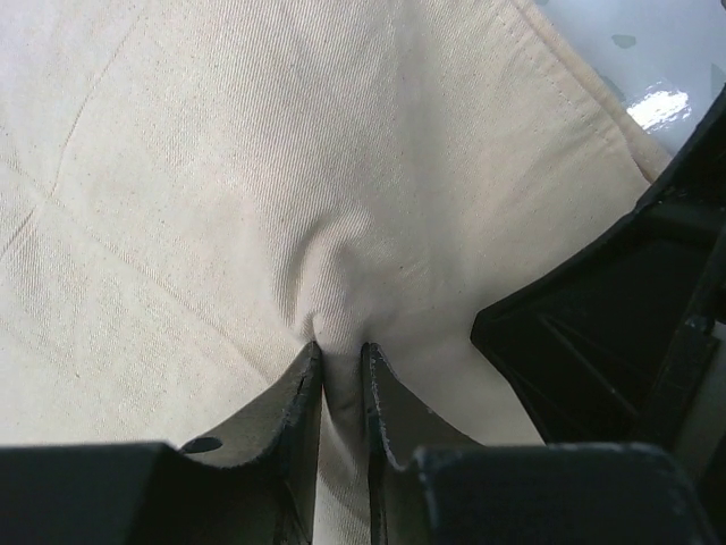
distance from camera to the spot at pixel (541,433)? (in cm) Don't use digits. Twelve centimetres
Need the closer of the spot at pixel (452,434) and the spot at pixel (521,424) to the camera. The spot at pixel (452,434)
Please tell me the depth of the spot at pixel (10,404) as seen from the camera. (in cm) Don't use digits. Seventeen centimetres
